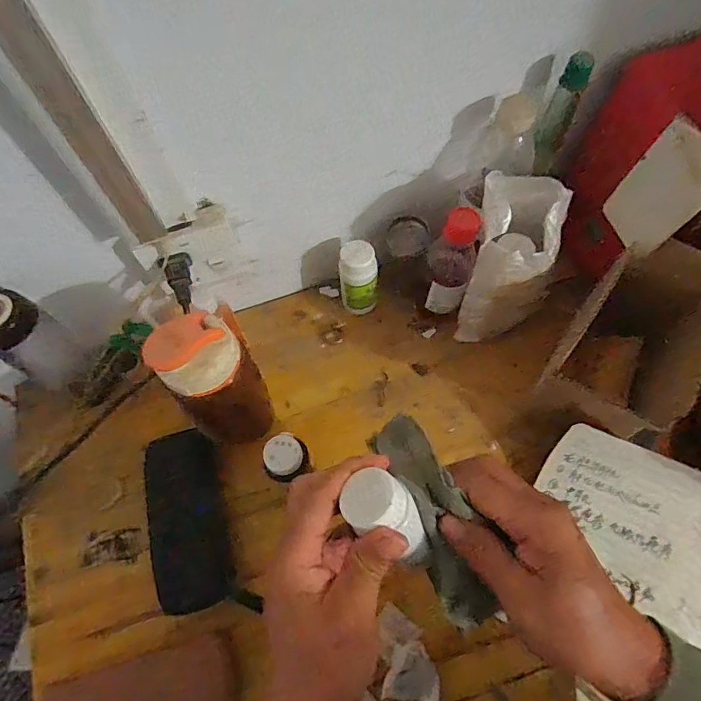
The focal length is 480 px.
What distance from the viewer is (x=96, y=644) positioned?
431mm

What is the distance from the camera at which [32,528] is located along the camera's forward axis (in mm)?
465

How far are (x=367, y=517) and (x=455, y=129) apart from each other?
1.200 feet

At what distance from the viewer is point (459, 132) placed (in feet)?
1.499

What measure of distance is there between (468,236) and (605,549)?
31.9cm

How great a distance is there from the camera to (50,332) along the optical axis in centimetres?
44.5

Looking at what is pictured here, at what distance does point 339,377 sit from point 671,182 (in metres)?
0.358

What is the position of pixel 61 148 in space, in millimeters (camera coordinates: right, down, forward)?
(-179, -125, 296)

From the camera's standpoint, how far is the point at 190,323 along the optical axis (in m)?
0.350

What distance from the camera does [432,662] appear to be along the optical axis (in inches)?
16.27

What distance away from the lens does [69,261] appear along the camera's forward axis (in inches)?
16.52

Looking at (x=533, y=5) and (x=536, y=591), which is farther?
(x=533, y=5)

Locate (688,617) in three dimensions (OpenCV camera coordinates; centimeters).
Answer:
(28.7, 22.7, 40.7)

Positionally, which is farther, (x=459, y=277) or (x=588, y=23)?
(x=459, y=277)

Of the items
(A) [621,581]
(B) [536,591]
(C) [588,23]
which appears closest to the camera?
(B) [536,591]

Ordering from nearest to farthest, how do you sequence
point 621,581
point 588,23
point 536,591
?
point 536,591, point 588,23, point 621,581

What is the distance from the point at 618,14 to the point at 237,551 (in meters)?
0.556

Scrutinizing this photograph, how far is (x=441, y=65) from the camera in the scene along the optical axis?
434 mm

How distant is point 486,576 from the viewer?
0.277m

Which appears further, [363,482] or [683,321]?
[683,321]

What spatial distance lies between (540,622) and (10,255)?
17.92 inches

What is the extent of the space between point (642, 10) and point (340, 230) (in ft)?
1.013

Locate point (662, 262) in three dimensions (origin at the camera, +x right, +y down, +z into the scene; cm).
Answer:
(27.7, -7.8, 42.5)
